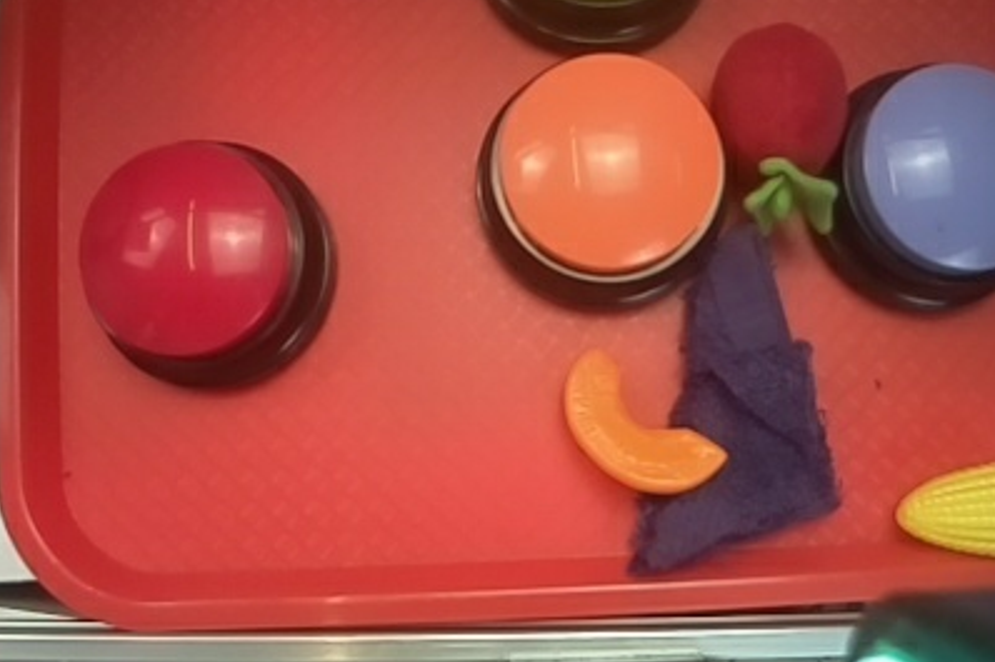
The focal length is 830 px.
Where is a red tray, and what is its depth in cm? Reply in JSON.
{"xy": [353, 473], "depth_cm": 29.3}
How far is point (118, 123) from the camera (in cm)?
29.5
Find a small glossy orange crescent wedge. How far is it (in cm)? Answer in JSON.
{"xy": [638, 433], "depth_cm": 27.7}
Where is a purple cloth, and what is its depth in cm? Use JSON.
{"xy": [746, 403], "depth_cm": 27.5}
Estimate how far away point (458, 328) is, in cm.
29.4
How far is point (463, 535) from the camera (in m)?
0.293
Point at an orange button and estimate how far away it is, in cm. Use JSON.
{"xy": [603, 166], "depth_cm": 26.2}
